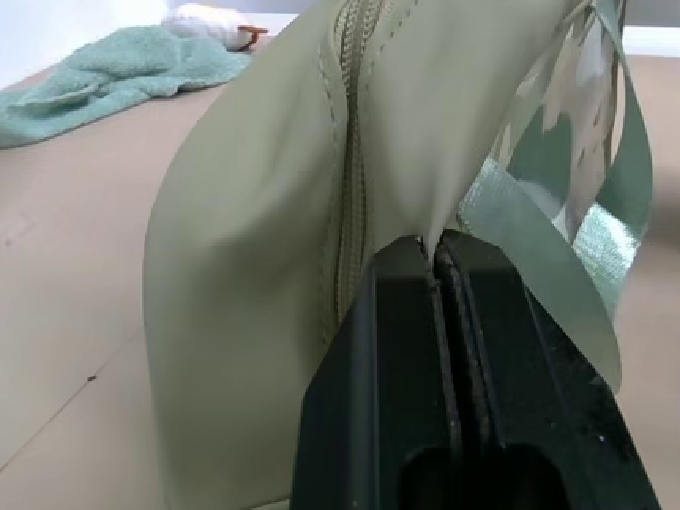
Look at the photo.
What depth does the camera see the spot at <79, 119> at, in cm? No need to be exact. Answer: It's about 53 cm away.
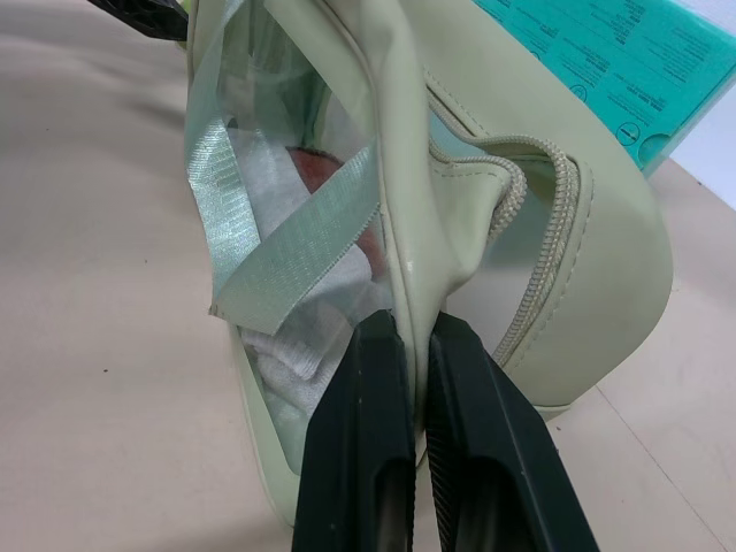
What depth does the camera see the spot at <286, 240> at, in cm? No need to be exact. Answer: It's about 12 cm away.
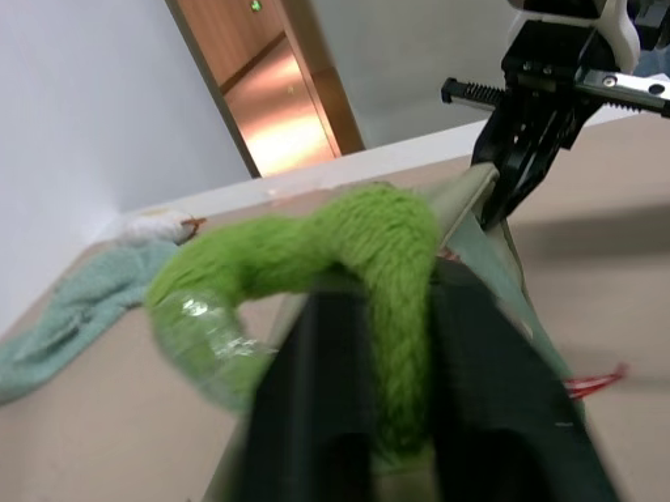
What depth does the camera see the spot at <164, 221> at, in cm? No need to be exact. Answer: It's about 61 cm away.
